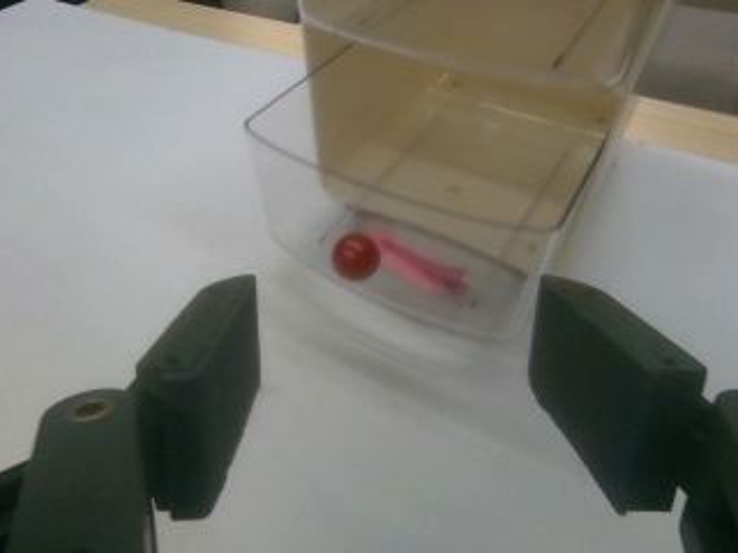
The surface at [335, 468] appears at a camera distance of 19 centimeters.
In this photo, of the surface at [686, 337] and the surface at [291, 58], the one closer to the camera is the surface at [686, 337].
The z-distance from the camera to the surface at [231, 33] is 45 centimeters.
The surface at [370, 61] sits 25 centimeters from the camera.
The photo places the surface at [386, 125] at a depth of 29 centimeters.
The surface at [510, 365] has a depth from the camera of 22 centimeters.
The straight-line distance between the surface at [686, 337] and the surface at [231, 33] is 42 centimeters.
